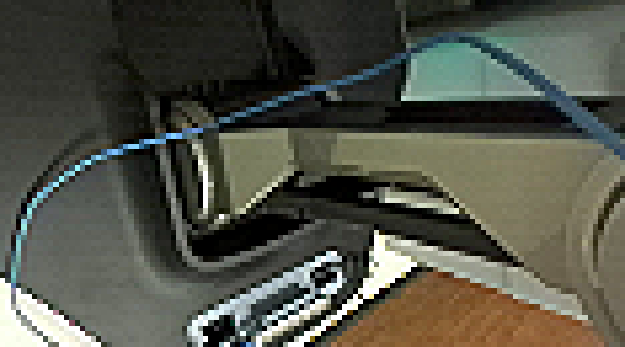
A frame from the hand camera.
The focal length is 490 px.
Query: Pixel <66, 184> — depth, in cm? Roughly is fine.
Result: It's 42 centimetres away.
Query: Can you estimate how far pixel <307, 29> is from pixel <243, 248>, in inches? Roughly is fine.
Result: I'd say 11 inches.
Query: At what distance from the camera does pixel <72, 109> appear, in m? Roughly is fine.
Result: 0.42 metres, roughly.
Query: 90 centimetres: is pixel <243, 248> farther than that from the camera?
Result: nope
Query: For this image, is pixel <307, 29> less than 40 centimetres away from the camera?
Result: nope
